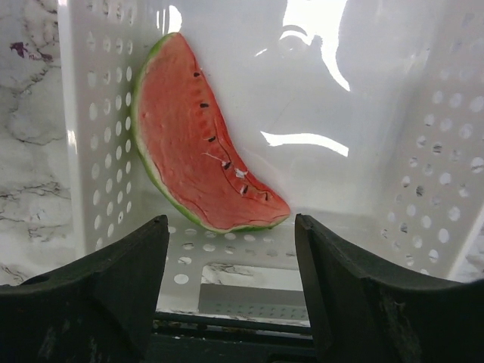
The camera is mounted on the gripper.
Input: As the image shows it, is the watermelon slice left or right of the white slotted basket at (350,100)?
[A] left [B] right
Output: A
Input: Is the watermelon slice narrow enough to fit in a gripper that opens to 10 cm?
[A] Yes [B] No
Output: A
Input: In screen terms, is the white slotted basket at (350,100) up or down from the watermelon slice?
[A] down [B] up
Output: B
